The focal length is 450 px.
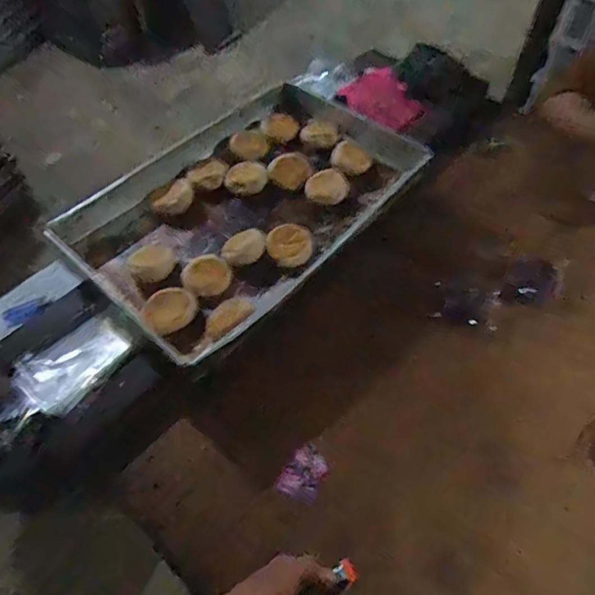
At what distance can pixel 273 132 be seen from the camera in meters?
1.031

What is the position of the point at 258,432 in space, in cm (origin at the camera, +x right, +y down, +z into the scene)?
(-5.8, 20.2, 67.2)

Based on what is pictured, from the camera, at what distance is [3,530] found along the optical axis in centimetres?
58.5

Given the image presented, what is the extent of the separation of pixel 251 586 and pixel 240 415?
0.983 ft

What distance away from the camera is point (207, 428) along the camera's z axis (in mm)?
674

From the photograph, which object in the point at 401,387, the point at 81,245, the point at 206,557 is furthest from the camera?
the point at 81,245

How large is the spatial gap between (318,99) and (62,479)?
0.945 m

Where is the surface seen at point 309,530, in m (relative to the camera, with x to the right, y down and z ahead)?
(0.016, 0.315, 0.606)

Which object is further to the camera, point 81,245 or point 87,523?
point 81,245

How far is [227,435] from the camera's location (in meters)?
0.673

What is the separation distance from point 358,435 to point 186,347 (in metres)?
0.301

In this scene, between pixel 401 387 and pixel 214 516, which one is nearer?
pixel 214 516

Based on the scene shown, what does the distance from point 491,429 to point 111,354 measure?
0.613m

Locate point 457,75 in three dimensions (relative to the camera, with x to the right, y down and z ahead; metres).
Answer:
(0.390, -0.541, 1.092)

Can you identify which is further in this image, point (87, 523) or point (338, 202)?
point (338, 202)

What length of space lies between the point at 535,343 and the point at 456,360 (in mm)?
143

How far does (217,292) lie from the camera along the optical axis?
747mm

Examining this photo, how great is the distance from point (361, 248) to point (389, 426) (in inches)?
11.88

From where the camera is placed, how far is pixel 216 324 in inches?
27.77

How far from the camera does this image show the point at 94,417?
26.07 inches

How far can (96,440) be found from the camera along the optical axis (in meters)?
0.650

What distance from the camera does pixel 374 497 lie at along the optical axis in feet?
2.099

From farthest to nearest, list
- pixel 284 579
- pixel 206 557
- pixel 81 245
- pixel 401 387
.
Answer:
pixel 81 245 → pixel 401 387 → pixel 206 557 → pixel 284 579
